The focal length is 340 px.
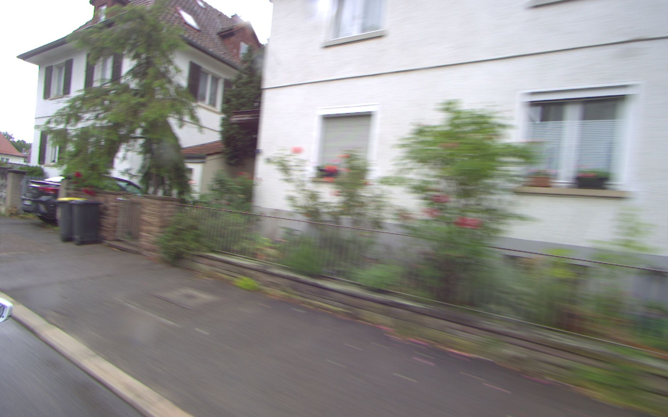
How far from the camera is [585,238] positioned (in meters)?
5.56

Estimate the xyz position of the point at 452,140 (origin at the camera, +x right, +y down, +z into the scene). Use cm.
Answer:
(154, -97, 452)

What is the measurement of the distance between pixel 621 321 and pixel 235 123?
981cm

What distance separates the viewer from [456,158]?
12.5 ft

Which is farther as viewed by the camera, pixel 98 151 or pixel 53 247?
pixel 98 151

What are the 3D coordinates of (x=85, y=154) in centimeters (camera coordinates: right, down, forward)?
(-554, -135, 760)

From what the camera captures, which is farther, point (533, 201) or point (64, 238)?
point (64, 238)

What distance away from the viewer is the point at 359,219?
19.1ft

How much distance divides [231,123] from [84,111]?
3623mm

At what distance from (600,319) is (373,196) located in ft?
12.1

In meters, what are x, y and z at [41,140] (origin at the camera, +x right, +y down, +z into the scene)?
(-14.80, -3.76, 17.27)

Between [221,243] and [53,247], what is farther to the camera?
[53,247]

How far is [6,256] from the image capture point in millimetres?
6000

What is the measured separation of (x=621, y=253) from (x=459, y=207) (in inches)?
98.9

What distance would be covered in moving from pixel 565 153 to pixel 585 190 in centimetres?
77

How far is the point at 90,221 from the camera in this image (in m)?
7.32

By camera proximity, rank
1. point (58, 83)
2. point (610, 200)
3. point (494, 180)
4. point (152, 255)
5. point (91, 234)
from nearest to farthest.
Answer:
point (494, 180) < point (610, 200) < point (152, 255) < point (91, 234) < point (58, 83)

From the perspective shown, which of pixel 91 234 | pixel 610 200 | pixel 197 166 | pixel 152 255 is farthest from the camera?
pixel 197 166

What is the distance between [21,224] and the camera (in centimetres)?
968

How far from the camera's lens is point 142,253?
6.83 meters

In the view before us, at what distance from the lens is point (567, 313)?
12.6 feet

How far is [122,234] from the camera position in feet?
25.1

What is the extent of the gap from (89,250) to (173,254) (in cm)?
224
